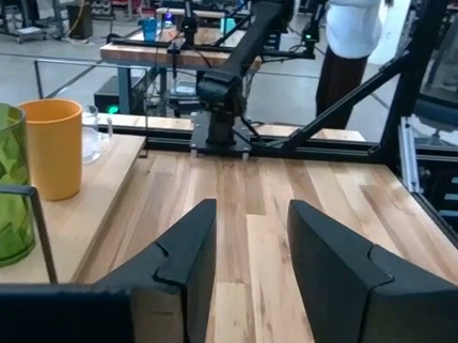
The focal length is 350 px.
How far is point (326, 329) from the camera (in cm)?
7.7
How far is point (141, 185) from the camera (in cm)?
61.6
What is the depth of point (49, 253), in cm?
30.3
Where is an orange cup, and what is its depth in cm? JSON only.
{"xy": [56, 146], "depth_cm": 43.1}
